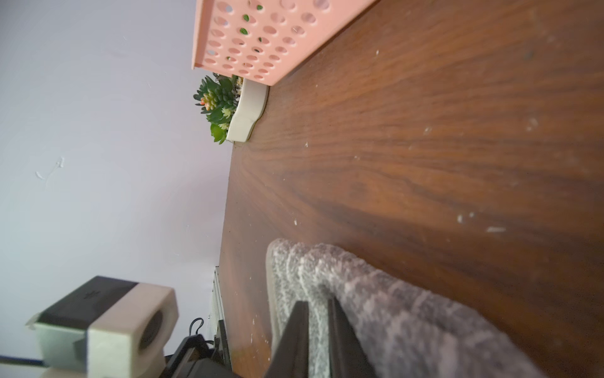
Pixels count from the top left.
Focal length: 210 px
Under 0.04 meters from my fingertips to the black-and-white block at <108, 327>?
No.
